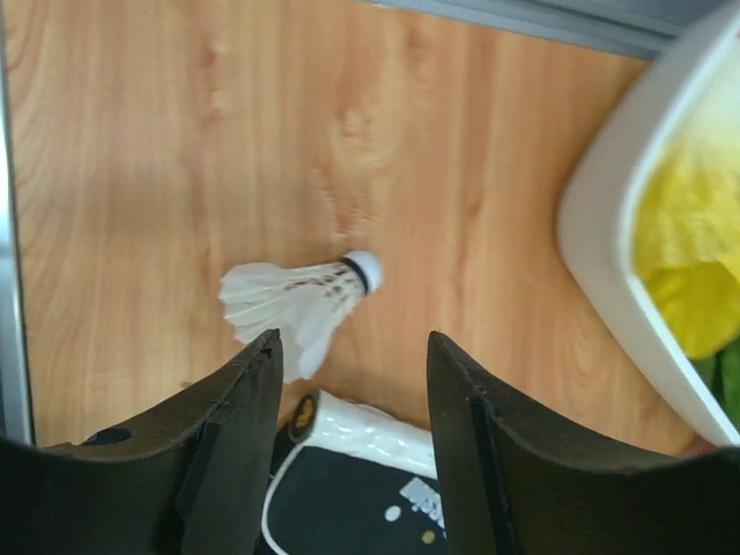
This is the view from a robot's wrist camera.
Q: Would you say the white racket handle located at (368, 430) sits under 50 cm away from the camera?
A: yep
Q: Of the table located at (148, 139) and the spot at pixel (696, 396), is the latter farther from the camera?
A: yep
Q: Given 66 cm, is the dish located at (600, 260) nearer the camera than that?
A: yep
